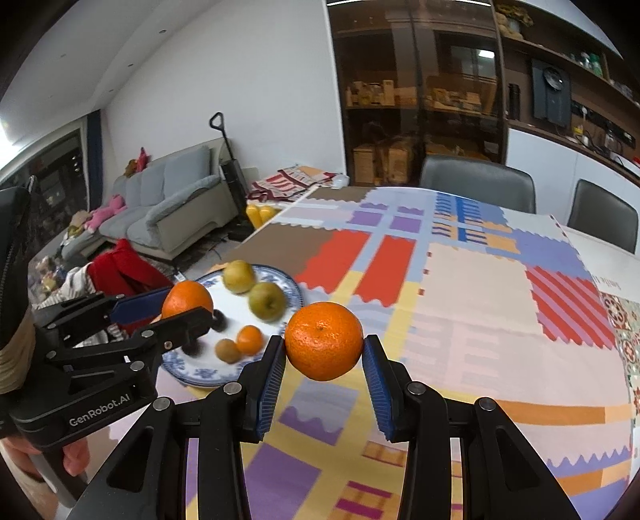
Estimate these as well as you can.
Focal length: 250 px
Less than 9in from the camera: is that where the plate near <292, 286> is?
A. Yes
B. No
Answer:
B
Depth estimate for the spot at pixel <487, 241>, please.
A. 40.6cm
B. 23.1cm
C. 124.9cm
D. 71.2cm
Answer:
A
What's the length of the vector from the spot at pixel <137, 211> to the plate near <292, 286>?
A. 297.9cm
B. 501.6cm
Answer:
A
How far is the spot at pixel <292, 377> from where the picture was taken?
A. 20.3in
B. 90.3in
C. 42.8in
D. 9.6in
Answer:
D
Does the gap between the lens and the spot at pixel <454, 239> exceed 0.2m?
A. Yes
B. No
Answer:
A
